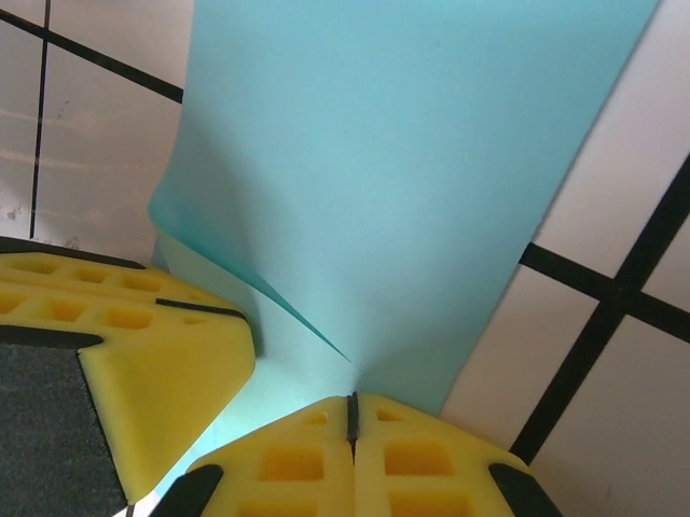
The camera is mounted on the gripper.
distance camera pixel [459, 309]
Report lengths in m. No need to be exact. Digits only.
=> 0.08
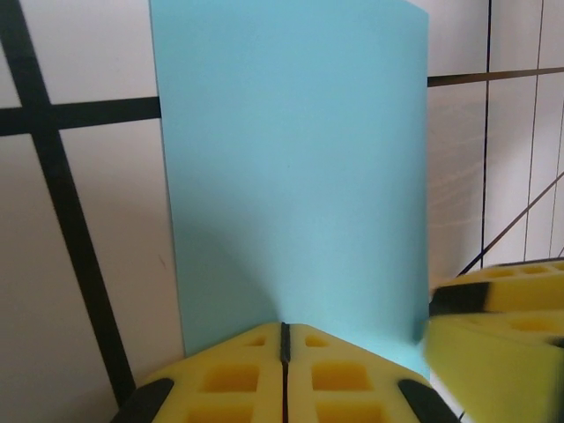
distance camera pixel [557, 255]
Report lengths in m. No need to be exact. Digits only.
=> 0.39
